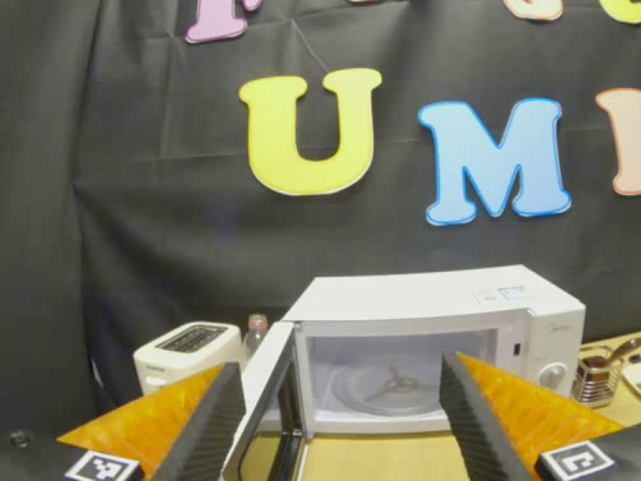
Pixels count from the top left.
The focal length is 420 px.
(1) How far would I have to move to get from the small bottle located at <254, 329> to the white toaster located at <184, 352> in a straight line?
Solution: 0.137 m
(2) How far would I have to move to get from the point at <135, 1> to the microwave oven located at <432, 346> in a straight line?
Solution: 1.349 m
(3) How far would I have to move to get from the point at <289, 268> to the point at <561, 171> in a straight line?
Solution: 0.719 m
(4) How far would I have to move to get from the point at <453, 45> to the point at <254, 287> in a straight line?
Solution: 0.851 m
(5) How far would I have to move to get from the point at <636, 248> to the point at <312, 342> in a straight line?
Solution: 0.863 m
